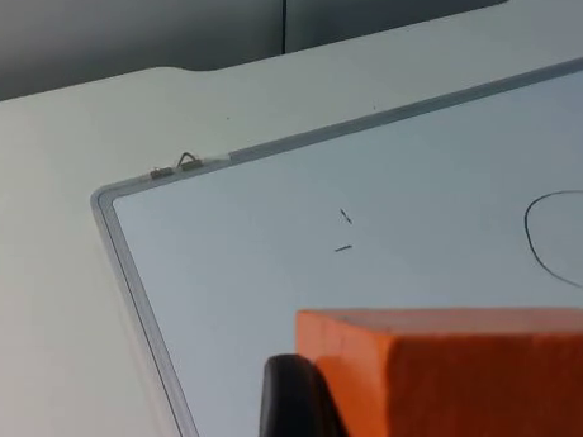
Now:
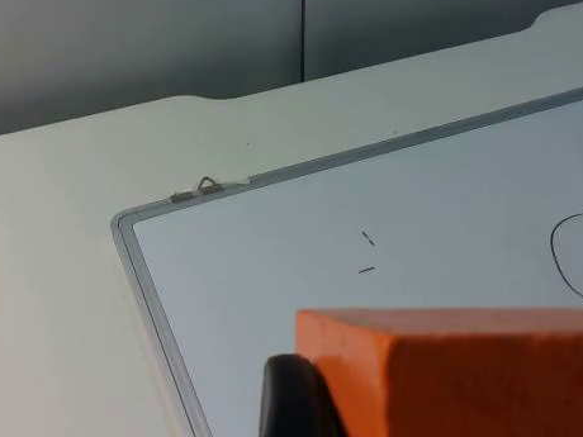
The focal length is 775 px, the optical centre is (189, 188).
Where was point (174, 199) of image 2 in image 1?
[154, 175]
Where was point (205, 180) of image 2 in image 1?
[186, 156]
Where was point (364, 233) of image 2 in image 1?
[342, 211]
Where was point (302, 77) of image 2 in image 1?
[283, 47]
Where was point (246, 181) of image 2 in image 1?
[226, 157]
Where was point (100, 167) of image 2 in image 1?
[80, 142]
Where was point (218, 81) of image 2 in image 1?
[199, 51]
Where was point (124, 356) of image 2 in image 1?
[105, 335]
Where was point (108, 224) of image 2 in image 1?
[88, 201]
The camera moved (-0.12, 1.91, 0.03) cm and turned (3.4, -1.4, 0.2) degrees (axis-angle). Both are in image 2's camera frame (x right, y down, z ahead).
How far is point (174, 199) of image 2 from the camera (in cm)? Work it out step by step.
Match in image 1: (154, 175)
Lens distortion: small
With the camera's turn undone = (154, 175) rotated by (-3.4, 1.4, -0.2) degrees = (173, 221)
Disparity in y = 221 − 199 = 22 px
Pixels from centre = 221 − 188 = 33 px
Depth = (focal length × move down − pixels from centre × move ahead) ÷ disparity = (775 × 1.91 − 33 × 0.03) ÷ 22 = (1480.25 − 0.99) ÷ 22 = 1479.26 ÷ 22 = 67.2 cm
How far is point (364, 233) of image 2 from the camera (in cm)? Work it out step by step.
Match in image 1: (342, 211)
Lens distortion: small
With the camera's turn undone = (342, 211) rotated by (-3.4, 1.4, -0.2) degrees = (363, 257)
Disparity in y = 257 − 233 = 24 px
Pixels from centre = 257 − 188 = 69 px
Depth = (focal length × move down − pixels from centre × move ahead) ÷ disparity = (775 × 1.91 − 69 × 0.03) ÷ 24 = (1480.25 − 2.07) ÷ 24 = 1478.18 ÷ 24 = 61.6 cm
